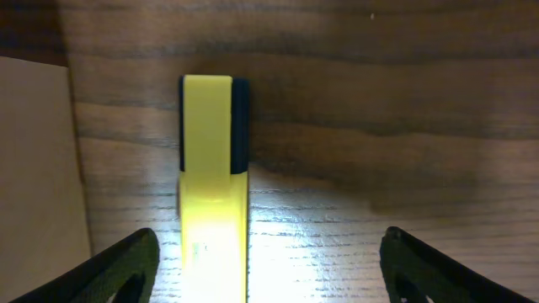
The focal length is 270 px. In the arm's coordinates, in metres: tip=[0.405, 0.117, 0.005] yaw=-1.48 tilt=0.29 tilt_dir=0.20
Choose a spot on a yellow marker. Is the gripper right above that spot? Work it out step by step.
Yellow marker: pixel (214, 95)
Where the gripper would land: (268, 229)
Error right in the image ≈ -0.016 m
Error up in the image ≈ 0.053 m
Image right, in the arm's axes = (cos(yaw), sin(yaw)) = (cos(-1.48), sin(-1.48)) = (0.091, -0.996)
Image up, in the arm's axes = (-sin(yaw), cos(yaw)) = (0.996, 0.091)
Move = error right × image right + error up × image up = -0.016 × (0.091, -0.996) + 0.053 × (0.996, 0.091) = (0.051, 0.021) m
Goal = tip + move = (0.405, 0.117) + (0.051, 0.021) = (0.456, 0.138) m
Length of the move = √(0.051² + 0.021²) = 0.055 m
Lined up (within 0.02 m)? 0.055 ≥ 0.02, so no
